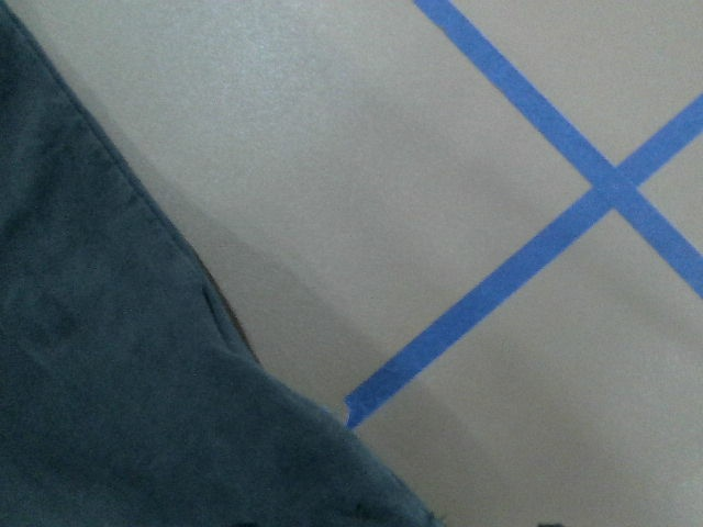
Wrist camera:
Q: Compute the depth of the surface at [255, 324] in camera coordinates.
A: Around 18.5 cm
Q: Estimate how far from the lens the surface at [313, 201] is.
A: Around 18.9 cm
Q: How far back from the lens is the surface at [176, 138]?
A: Around 19.9 cm
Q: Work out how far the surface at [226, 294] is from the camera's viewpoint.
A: Around 18.8 cm
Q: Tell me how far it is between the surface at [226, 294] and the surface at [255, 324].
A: Around 1.6 cm
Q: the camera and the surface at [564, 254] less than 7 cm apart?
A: No
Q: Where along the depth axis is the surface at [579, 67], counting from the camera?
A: Around 18.6 cm
